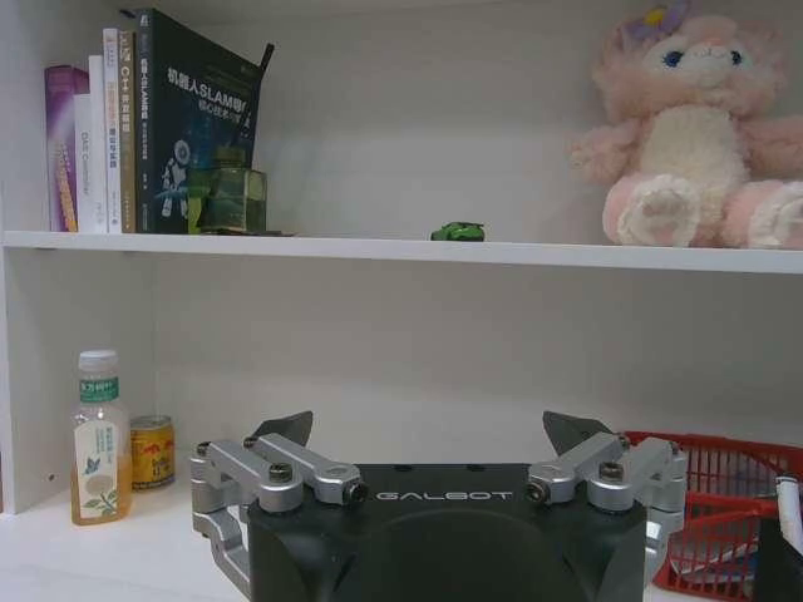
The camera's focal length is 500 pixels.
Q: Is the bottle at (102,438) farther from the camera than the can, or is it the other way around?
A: the can
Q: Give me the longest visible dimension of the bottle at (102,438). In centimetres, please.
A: about 20.6 cm
